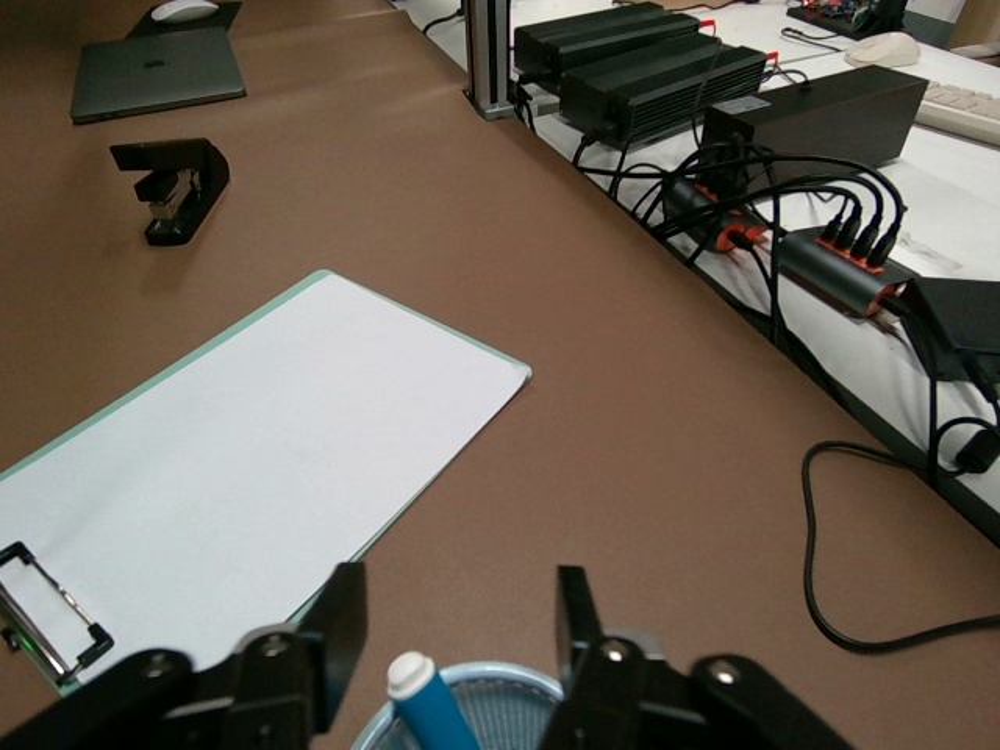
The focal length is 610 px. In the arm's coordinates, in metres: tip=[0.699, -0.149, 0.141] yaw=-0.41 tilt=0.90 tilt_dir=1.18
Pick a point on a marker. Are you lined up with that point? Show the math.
Marker: pixel (425, 705)
Spot straight below the gripper: (472, 655)
Error right in the image ≈ -0.011 m
Error up in the image ≈ -0.022 m
Image right, in the arm's axes = (cos(yaw), sin(yaw)) = (cos(-0.41), sin(-0.41)) = (0.917, -0.399)
Image up, in the arm's axes = (-sin(yaw), cos(yaw)) = (0.399, 0.917)
Move = error right × image right + error up × image up = -0.011 × (0.917, -0.399) + (-0.022) × (0.399, 0.917) = (-0.019, -0.016) m
Target = tip + move = (0.699, -0.149) + (-0.019, -0.016) = (0.680, -0.165) m
Distance to move = √((-0.019)² + (-0.016)²) = 0.025 m
Lined up (within 0.02 m)? 0.025 ≥ 0.02, so no
